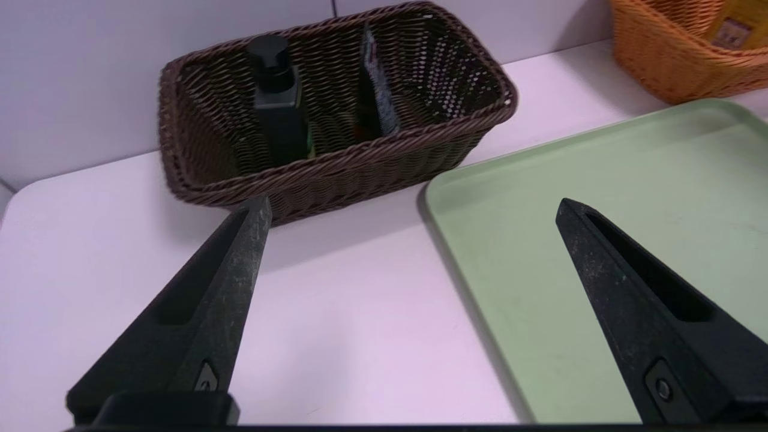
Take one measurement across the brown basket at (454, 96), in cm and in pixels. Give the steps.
True size ≈ 29.5 cm
Edges: (161, 154), (505, 75)
Size in pixels = √((505 - 161)² + (154 - 75)²) = 353 px
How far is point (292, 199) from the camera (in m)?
0.343
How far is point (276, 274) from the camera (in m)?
0.359
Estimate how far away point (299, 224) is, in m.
0.392
